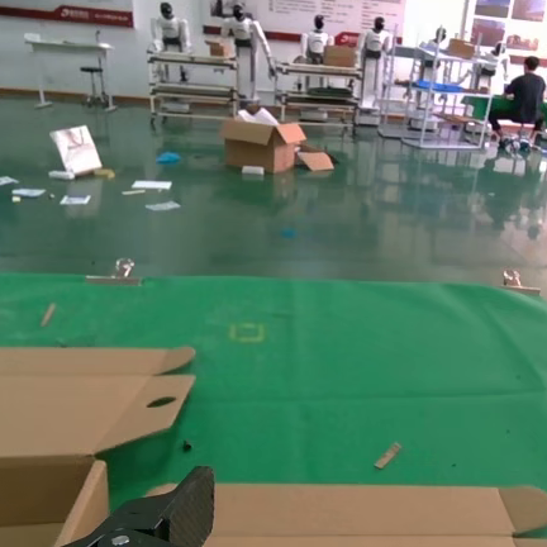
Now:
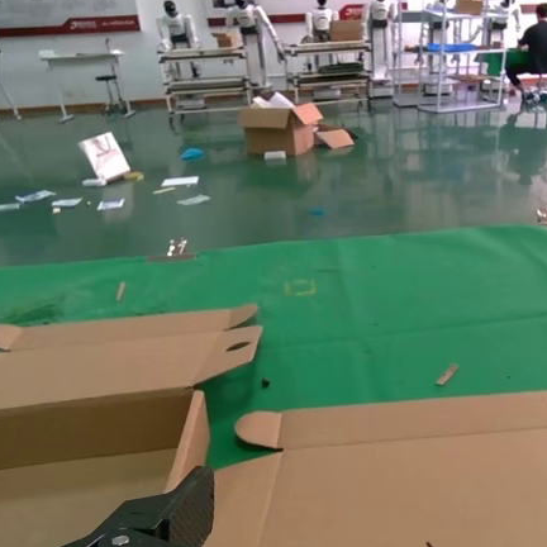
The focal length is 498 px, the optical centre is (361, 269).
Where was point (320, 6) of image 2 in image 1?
[317, 30]
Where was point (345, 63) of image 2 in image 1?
[334, 88]
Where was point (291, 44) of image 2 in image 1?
[284, 62]
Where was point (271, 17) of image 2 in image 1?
[267, 33]
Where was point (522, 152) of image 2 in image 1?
[497, 196]
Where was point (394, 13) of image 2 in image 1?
[388, 46]
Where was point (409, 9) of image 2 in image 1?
[403, 44]
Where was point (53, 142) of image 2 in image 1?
[25, 127]
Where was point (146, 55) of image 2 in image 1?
[135, 52]
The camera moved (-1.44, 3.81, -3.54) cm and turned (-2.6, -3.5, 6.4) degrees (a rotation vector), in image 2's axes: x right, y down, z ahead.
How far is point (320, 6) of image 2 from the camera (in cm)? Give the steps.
In image 1: (317, 30)
Lens distortion: small
With the camera's turn undone = (317, 30) rotated by (2.6, 3.5, -6.4) degrees = (319, 8)
Shift in y = 8 - 6 = 2 px, too small to triangulate
Depth ≈ 593.5 cm
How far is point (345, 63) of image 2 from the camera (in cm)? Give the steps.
In image 1: (334, 88)
Lens distortion: small
With the camera's turn undone = (334, 88) rotated by (2.6, 3.5, -6.4) degrees = (343, 65)
Shift in x = 343 - 345 = -2 px, too small to triangulate
Depth ≈ 611.6 cm
